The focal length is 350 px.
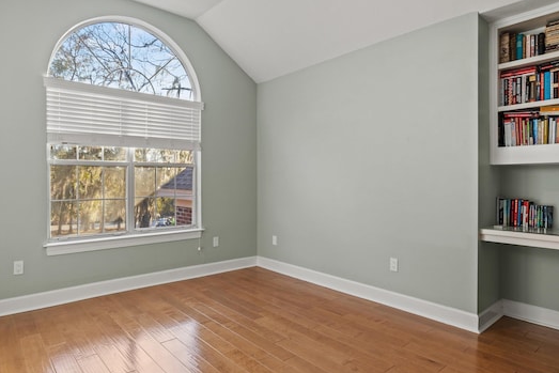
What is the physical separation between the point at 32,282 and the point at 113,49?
2480 millimetres

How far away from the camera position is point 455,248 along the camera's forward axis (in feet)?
9.81

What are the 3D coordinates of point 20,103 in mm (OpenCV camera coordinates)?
(-2331, -750, 2972)

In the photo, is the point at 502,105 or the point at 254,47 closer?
the point at 502,105

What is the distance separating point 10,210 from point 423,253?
12.1 ft

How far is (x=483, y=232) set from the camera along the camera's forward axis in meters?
2.87

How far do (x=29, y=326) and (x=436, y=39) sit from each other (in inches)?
163

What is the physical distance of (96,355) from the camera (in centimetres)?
230

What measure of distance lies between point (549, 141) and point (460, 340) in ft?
5.40

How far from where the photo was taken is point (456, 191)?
2.99 metres

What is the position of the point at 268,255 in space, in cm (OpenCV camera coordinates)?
(-16, 94, 471)

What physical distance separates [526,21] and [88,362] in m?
4.05

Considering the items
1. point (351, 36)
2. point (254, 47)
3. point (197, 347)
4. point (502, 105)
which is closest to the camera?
point (197, 347)

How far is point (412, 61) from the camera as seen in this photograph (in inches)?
128

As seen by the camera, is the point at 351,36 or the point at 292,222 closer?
the point at 351,36

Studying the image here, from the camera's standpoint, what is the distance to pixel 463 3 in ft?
9.27

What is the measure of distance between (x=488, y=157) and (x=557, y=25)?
1.07 meters

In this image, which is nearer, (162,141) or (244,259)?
(162,141)

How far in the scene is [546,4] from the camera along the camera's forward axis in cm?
271

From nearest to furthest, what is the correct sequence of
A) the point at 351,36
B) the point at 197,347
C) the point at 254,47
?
1. the point at 197,347
2. the point at 351,36
3. the point at 254,47

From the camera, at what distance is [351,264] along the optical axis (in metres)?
3.74

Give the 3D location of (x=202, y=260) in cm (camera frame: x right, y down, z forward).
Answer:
(-97, 92, 430)

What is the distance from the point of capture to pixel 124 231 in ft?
12.2
